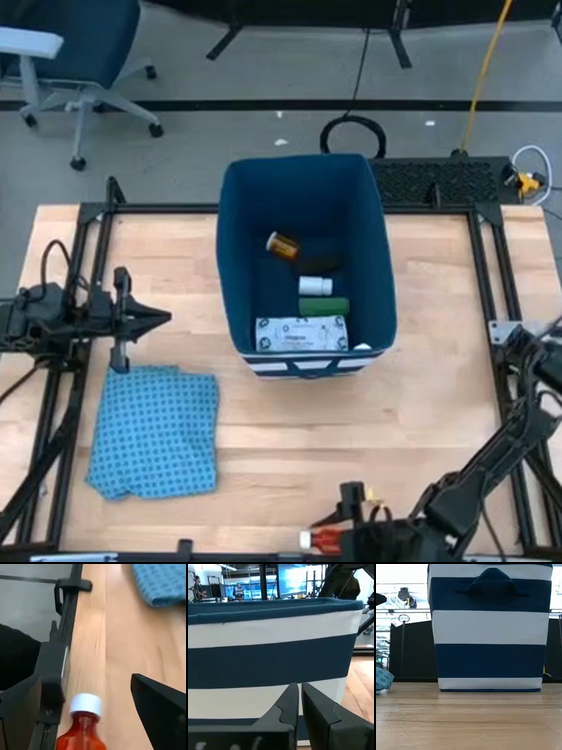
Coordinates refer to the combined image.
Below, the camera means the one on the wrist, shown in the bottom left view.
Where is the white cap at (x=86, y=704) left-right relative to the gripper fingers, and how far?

I'd say 0.5 cm to the right.

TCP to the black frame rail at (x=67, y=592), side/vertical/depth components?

Should be 1.3 cm to the left, 3.7 cm up and 22.0 cm forward.

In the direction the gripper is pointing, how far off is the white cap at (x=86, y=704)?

About 4.0 cm along the axis.

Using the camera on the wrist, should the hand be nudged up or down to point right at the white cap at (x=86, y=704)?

Go down.

